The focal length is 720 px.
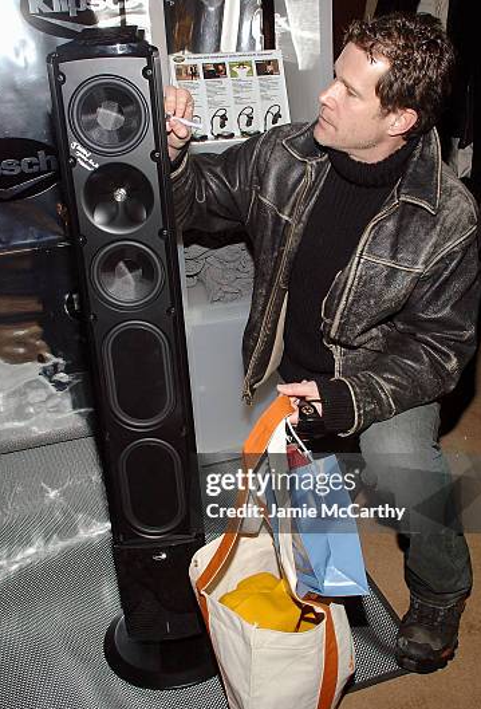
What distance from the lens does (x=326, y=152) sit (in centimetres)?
146

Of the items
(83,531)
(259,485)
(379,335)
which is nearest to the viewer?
(259,485)

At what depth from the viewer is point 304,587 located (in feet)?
3.78

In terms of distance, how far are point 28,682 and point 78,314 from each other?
1157mm

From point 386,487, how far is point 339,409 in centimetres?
32

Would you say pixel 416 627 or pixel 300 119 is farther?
pixel 300 119

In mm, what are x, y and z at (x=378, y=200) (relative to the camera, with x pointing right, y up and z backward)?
(272, 303, -1416)

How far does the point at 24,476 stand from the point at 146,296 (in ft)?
3.92

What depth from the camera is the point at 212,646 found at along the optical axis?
1336mm

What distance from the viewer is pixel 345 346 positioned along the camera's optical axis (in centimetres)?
145

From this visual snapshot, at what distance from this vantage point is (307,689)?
1.17 metres

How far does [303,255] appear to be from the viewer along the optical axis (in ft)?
4.86

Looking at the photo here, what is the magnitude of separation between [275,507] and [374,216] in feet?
1.97

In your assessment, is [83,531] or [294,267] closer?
[294,267]

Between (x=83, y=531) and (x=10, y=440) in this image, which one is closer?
(x=83, y=531)

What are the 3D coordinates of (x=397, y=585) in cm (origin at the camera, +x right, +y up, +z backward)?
(38, -55, -172)

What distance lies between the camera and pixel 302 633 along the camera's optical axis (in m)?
1.12

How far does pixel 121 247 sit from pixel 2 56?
1.13m

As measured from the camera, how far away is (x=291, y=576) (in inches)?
45.5

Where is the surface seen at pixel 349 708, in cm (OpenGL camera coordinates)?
(21, -69, -140)

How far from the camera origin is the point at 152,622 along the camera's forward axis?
1440 millimetres

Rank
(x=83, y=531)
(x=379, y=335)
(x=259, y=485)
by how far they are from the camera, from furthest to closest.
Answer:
1. (x=83, y=531)
2. (x=379, y=335)
3. (x=259, y=485)

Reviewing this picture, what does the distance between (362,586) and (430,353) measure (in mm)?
495
